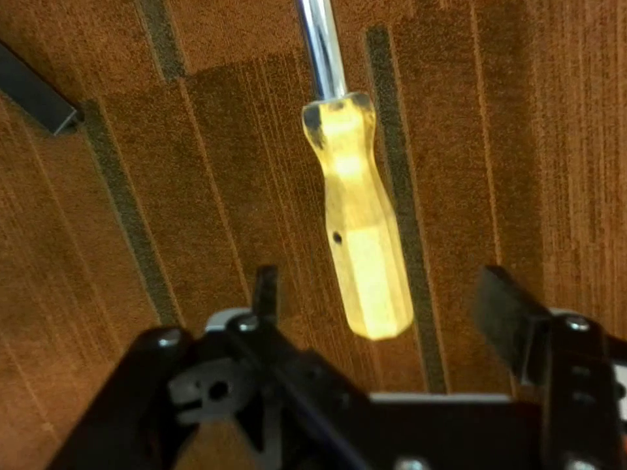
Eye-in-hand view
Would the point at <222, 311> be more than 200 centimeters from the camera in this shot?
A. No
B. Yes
A.
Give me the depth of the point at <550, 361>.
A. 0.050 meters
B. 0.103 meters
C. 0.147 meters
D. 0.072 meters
B.
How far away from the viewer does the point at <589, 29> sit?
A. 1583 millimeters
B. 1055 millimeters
B.
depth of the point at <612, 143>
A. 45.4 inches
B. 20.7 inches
A.
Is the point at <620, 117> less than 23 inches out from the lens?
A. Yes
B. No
B.
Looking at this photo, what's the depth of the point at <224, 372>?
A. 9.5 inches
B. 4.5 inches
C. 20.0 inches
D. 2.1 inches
B.
